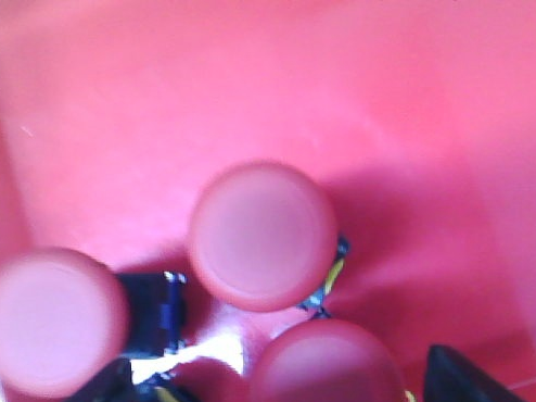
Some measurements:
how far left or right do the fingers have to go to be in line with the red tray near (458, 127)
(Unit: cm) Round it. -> right 7
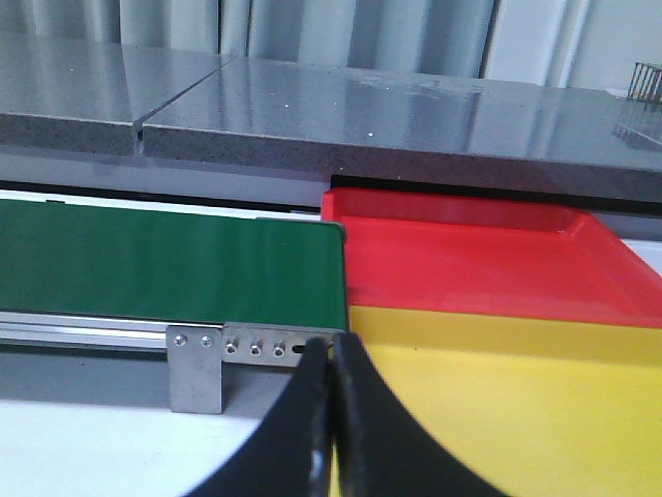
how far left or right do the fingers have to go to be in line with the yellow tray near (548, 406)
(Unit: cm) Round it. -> right 15
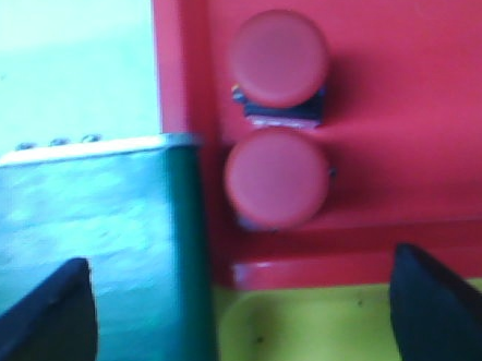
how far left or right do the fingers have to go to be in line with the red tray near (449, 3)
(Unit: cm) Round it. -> right 10
